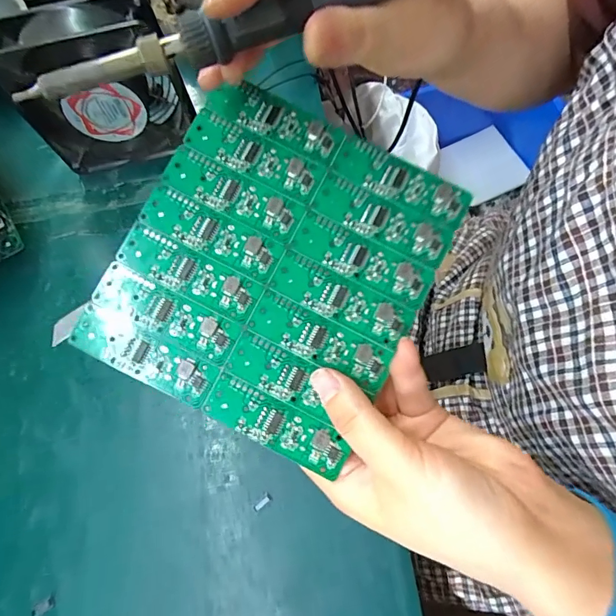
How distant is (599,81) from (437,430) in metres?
0.202

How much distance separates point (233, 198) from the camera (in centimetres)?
20.0

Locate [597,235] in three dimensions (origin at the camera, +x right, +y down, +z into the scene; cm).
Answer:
(13.6, -3.4, 19.6)

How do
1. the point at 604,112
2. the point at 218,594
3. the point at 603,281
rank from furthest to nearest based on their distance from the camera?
the point at 218,594
the point at 604,112
the point at 603,281

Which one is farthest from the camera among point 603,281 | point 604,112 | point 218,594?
point 218,594

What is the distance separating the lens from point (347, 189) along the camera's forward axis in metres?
0.202

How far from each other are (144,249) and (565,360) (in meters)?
0.211

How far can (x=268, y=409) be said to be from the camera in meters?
0.191

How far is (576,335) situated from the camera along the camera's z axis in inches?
8.02

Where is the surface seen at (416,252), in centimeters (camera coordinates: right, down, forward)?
(5.2, -2.6, 20.0)

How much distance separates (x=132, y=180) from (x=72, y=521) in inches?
10.92

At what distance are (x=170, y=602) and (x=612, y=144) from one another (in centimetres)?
35.2

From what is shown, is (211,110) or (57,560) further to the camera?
(57,560)

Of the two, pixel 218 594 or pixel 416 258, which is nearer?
pixel 416 258

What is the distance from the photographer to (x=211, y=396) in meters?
0.191

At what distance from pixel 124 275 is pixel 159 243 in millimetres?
22

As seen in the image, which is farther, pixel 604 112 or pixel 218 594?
pixel 218 594

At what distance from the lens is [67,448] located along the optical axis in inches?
11.74

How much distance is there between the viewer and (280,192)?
0.201 m

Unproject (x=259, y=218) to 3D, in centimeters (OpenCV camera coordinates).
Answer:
(-2.3, -4.3, 19.9)

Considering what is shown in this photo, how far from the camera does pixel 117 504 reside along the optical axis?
0.932 feet

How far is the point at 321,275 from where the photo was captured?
0.648ft

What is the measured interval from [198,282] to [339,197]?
79mm
